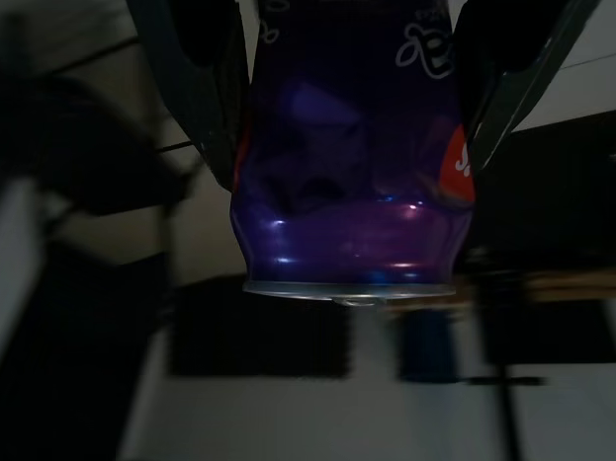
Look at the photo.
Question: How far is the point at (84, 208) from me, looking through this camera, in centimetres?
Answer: That's 97.3 centimetres.

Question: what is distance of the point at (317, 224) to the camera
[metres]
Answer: Maybe 0.065 metres.

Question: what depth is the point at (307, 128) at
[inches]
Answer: 2.7 inches, roughly.

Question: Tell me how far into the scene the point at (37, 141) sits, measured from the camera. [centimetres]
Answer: The depth is 84.5 centimetres.

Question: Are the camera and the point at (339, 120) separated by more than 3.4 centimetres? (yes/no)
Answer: yes

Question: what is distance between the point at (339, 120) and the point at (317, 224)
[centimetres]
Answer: The distance is about 1.8 centimetres.

